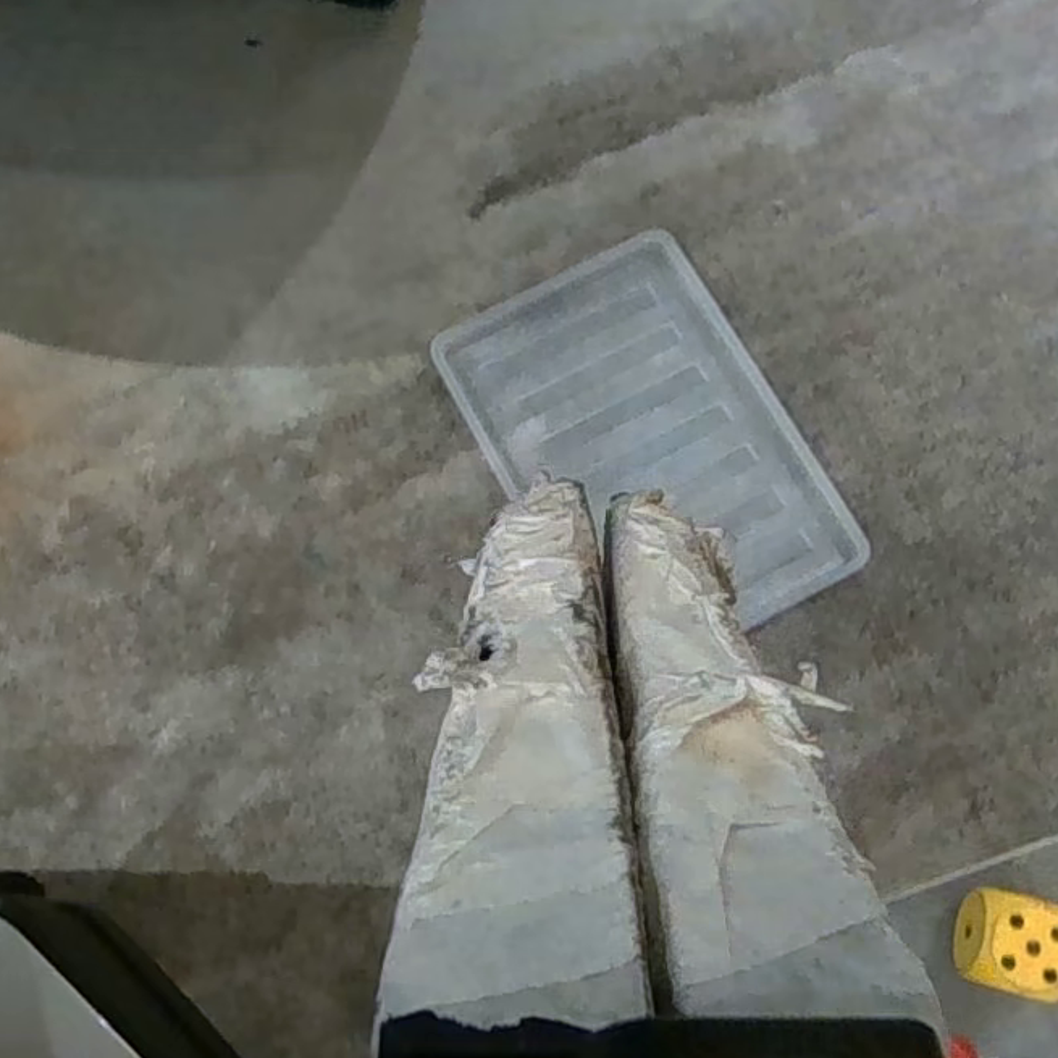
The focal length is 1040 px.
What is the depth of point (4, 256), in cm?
75.7
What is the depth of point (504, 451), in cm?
69.4
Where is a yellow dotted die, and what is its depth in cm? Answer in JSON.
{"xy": [1015, 931], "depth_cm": 55.3}
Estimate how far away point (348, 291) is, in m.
0.731
